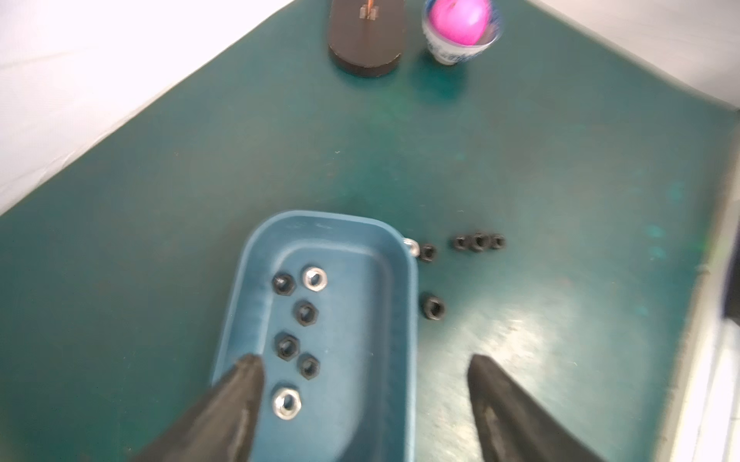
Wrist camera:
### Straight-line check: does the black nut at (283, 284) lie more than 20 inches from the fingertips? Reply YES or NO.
NO

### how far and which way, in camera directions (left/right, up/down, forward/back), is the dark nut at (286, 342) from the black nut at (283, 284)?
0.3 inches to the right; 2.1 inches down; 0.7 inches back

